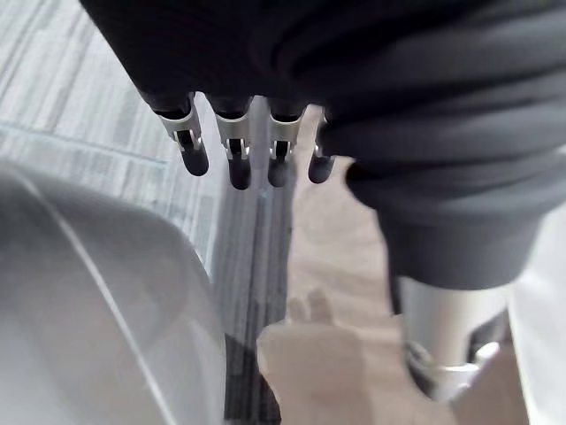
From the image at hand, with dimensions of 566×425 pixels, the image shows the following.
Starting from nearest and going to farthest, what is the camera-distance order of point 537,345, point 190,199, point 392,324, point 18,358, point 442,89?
point 442,89
point 18,358
point 537,345
point 392,324
point 190,199

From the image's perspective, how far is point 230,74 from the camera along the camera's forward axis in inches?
3.02

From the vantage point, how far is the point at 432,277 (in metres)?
0.07

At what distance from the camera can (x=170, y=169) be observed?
0.57 meters

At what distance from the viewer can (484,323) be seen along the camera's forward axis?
7.0cm

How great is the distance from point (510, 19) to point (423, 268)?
0.05 m

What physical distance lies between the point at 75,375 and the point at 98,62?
68.1cm

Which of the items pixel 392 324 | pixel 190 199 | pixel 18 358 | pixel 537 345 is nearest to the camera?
pixel 18 358

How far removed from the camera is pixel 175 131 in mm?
142

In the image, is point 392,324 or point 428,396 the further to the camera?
point 392,324

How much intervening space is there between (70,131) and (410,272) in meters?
0.67

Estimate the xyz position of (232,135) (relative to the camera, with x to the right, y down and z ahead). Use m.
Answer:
(-0.034, -0.050, 0.157)

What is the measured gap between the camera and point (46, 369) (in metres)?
0.13

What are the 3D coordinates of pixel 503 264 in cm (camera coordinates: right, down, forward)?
(4.9, 1.0, 6.2)

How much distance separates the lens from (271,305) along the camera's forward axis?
55.6 cm

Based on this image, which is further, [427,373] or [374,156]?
[427,373]

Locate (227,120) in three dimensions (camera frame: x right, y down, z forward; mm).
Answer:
(-34, -54, 145)

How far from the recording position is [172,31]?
0.07 m

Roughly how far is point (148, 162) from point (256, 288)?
0.34m

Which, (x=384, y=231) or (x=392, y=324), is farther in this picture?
(x=392, y=324)

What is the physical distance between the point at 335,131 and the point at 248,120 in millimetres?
103

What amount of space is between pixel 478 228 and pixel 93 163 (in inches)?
25.17

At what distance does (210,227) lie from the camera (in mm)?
563
